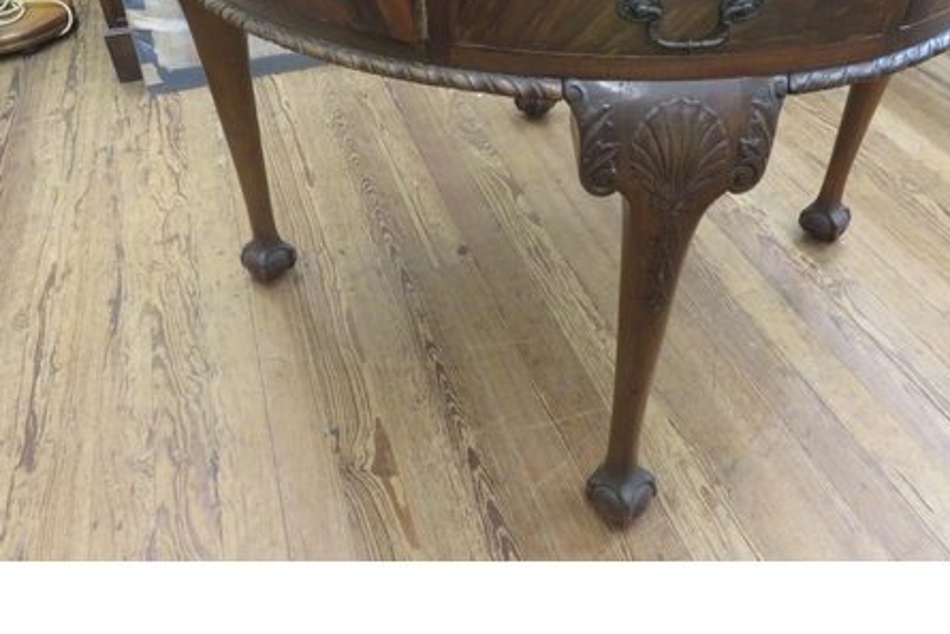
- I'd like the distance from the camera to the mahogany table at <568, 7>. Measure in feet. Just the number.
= 3.8
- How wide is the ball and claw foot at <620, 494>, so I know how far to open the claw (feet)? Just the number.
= 0.2
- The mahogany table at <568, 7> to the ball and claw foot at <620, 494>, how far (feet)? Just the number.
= 2.4
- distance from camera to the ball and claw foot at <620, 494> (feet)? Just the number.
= 5.1
